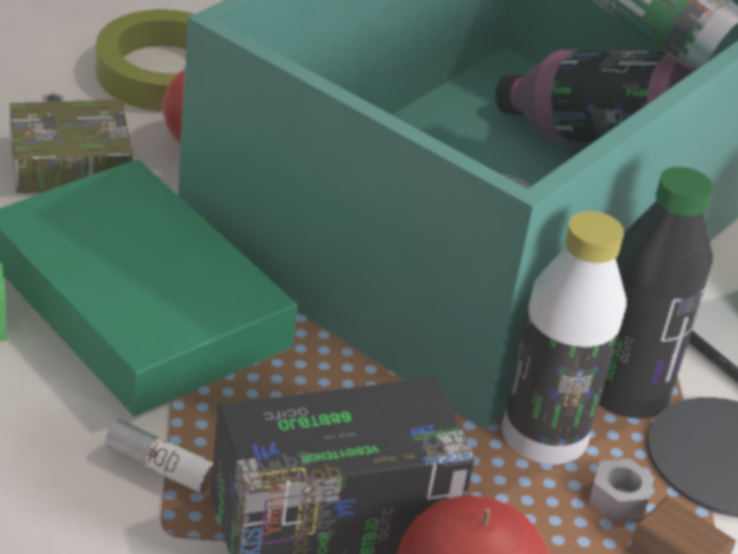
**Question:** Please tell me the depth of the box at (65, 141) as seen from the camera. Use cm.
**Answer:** 116.8 centimeters

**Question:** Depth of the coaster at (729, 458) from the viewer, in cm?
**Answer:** 103.6 centimeters

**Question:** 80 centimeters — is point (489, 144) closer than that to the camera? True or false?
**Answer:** false

